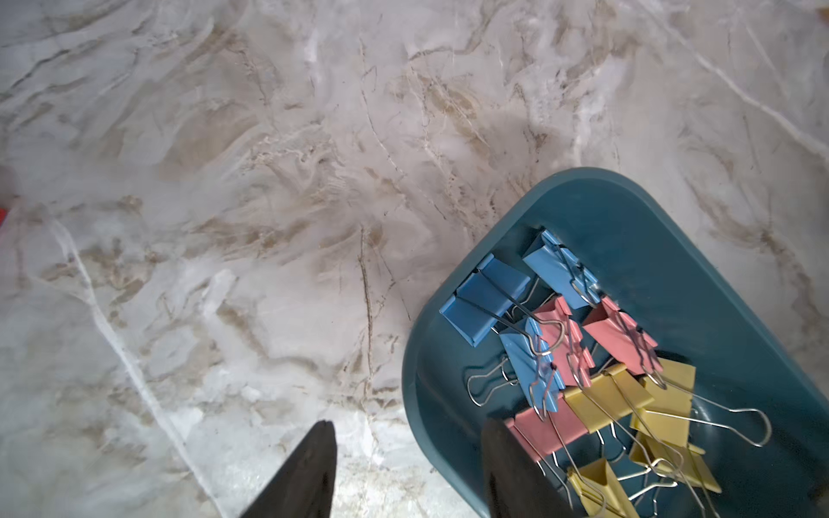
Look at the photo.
Straight-line distance from the fingertips of the gripper to the pink binder clip at column 609, row 324: greater than 10 cm?
[a] Yes
[b] No
Answer:
a
With the gripper camera fixed, should the yellow clip at column 602, row 391 be shifted right or left to centre it horizontally?
[a] left
[b] right
Answer:
a
do the fingertips overshoot the yellow clip at column 602, row 391 when the gripper goes 20 cm forward?
[a] Yes
[b] No
Answer:
a
